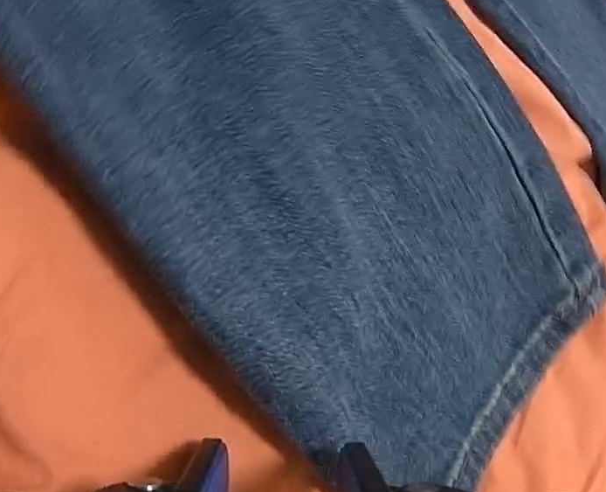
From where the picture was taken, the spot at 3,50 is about 15.2 cm away.
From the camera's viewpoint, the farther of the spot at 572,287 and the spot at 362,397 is the spot at 572,287.
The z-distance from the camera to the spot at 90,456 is 14.6 cm.
